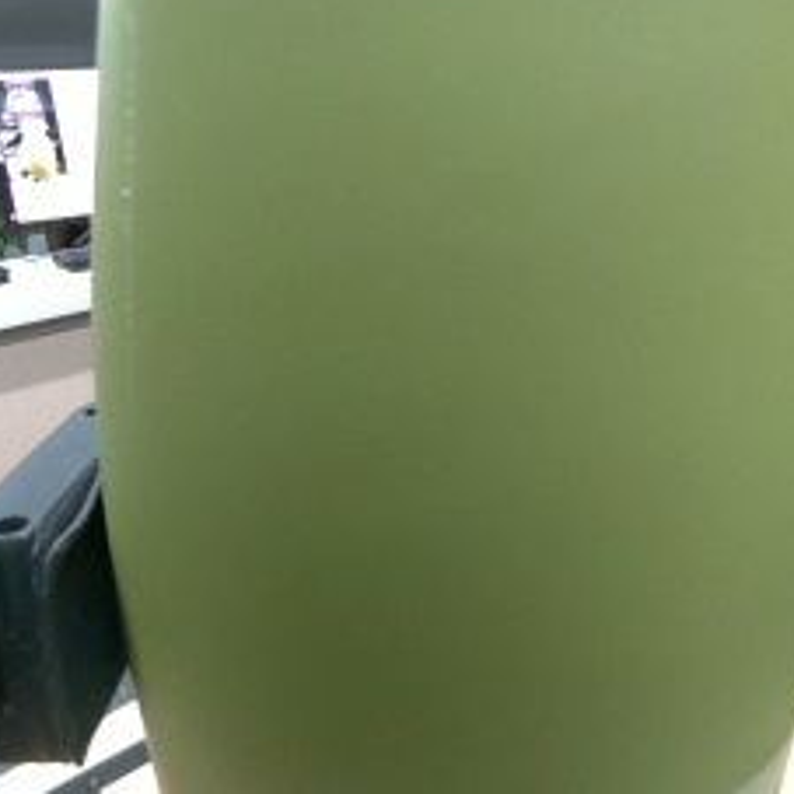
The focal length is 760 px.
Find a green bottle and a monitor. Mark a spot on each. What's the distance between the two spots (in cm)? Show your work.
Green bottle: at (477, 285), depth ≈ 5.1 cm
Monitor: at (40, 103), depth ≈ 168.0 cm
Difference across the image ≈ 97.1 cm
Depth difference = 168.0 - 5.1 = 162.9 cm
Total distance = √(difference across the image² + depth difference²) = √(97.1² + 162.9²) = 189.6 cm
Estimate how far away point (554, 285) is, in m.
0.051
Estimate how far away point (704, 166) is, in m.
0.051
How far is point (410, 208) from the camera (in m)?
0.050
